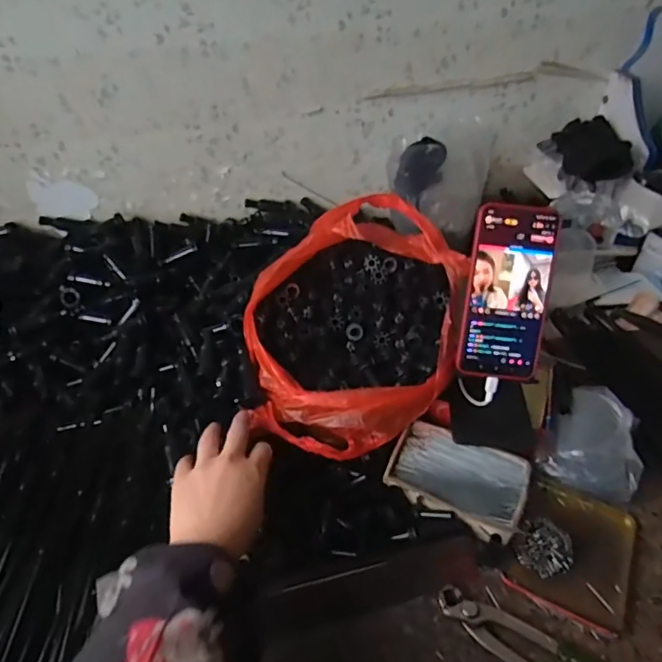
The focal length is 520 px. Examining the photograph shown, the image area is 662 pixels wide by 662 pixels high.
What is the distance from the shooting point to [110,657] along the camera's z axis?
28.7 cm

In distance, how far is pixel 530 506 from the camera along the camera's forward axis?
0.515 metres

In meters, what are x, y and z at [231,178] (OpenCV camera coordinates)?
(-0.143, -0.220, 0.743)

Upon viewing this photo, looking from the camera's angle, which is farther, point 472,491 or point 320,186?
point 320,186

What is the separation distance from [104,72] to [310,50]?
255mm

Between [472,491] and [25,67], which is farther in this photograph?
[25,67]

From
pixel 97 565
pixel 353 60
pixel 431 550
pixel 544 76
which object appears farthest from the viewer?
pixel 544 76

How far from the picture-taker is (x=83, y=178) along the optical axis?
69.9 cm

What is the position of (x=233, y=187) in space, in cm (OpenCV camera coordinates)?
(-14.2, -20.9, 75.3)

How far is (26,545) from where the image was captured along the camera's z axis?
40.9 cm

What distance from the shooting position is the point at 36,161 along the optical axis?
2.201ft

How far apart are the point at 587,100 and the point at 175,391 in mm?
745

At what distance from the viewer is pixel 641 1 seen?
0.723 meters

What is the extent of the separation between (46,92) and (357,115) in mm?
398

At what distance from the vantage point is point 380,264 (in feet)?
1.904

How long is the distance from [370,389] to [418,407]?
0.051 m

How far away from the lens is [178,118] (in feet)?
2.213

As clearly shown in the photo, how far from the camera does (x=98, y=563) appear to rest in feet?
1.376

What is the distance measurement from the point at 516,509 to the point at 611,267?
1.691 ft

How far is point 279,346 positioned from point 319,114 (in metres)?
0.363

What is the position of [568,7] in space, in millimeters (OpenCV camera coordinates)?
(321, -438, 697)

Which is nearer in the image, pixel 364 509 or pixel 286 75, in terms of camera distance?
pixel 364 509

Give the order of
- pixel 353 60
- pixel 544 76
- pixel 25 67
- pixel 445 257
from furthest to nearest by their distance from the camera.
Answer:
1. pixel 544 76
2. pixel 353 60
3. pixel 25 67
4. pixel 445 257
